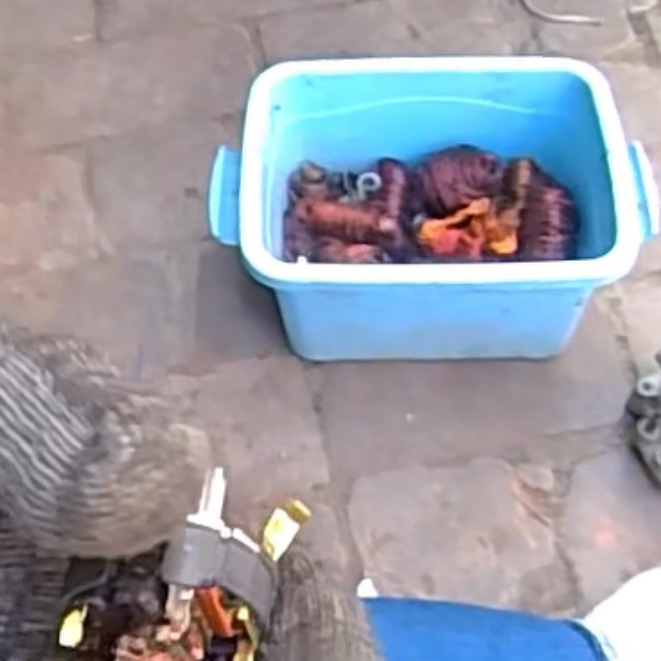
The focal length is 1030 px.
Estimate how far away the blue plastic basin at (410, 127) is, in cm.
75.9
